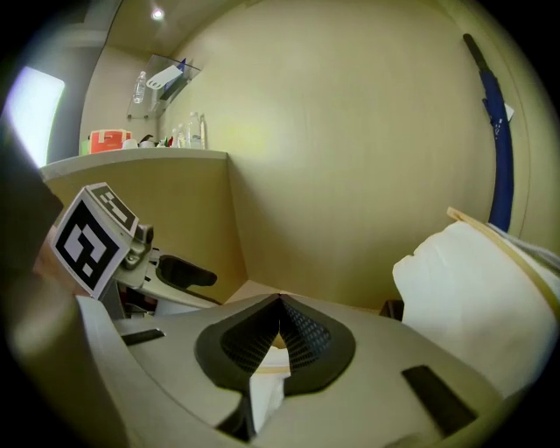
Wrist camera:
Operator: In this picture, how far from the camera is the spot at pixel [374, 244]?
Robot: 12.4 in
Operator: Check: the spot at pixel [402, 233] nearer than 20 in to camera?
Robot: Yep
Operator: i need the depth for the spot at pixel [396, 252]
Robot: 11.5 in
